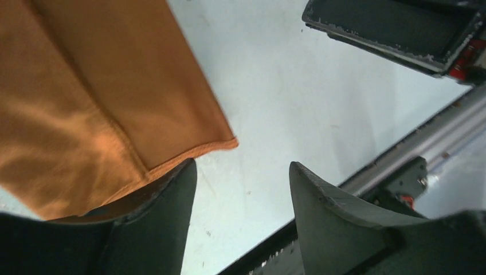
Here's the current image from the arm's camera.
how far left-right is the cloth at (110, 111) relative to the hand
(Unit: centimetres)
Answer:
left 9.6
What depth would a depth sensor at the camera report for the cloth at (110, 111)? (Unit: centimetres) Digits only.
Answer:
17.8
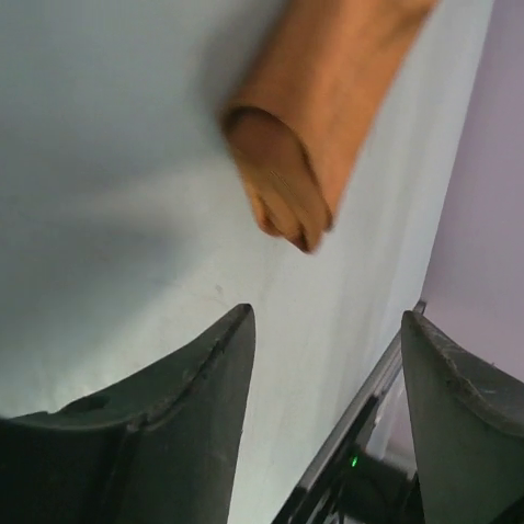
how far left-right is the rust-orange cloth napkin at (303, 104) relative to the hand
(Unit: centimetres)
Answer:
left 0.7
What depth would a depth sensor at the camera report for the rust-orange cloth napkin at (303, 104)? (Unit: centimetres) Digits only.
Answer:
13.6
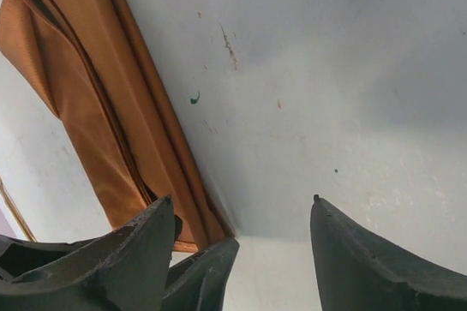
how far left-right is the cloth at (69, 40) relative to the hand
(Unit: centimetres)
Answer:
left 12.6
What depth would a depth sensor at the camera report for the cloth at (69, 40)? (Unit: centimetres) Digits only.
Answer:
26.7
